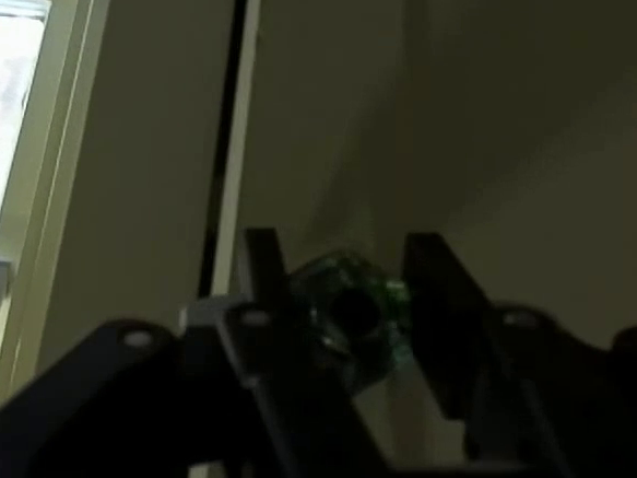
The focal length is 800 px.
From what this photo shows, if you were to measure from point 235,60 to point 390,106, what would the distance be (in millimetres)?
89

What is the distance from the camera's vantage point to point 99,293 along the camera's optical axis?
236 mm

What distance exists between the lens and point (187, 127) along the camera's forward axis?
0.261 metres

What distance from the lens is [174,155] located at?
10.09 inches

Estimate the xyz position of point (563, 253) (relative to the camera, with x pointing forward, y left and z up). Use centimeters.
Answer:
(20.2, -5.7, -0.3)

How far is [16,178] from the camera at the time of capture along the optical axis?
2.030 feet

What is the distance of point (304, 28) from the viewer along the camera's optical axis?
20.5cm

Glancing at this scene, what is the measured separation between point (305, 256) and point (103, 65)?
0.121 metres

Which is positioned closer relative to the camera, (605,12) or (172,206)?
(605,12)

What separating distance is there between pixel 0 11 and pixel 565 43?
62.2cm

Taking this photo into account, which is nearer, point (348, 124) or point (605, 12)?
point (348, 124)

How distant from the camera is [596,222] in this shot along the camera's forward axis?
0.677ft

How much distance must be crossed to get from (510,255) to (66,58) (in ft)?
1.706

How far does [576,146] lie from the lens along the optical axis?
0.212m

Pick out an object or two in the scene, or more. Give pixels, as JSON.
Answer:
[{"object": "greenish glass knob", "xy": [355, 315]}]

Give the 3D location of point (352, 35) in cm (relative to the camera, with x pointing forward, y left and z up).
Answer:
(20.7, -0.8, 5.2)

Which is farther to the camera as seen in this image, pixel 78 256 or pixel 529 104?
pixel 78 256

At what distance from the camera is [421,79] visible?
0.207 m
